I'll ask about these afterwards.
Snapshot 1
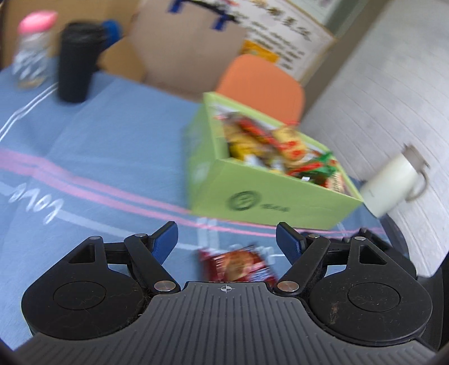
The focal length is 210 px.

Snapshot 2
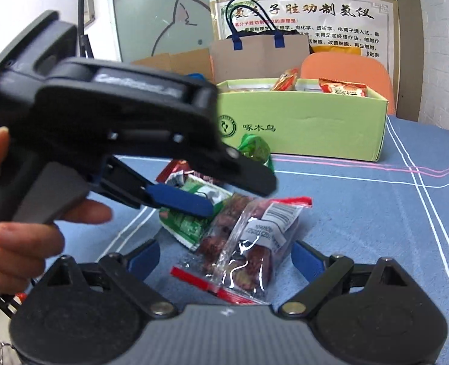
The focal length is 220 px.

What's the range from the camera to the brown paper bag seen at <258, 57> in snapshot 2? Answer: 84.0 centimeters
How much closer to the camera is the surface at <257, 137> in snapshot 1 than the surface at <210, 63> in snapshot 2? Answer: 63.6 centimeters
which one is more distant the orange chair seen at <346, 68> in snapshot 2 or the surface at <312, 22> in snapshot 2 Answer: the surface at <312, 22> in snapshot 2
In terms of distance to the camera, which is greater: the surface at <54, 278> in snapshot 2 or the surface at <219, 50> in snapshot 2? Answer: the surface at <219, 50> in snapshot 2
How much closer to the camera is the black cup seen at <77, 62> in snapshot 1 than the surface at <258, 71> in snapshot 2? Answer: 66.4 centimeters
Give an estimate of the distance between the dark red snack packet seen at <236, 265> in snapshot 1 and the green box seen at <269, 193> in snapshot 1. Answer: 9.1 centimeters
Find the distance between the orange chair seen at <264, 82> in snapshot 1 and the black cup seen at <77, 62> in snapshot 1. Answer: 63.2 centimeters
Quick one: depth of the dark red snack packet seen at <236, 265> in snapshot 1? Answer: 19.1 centimeters
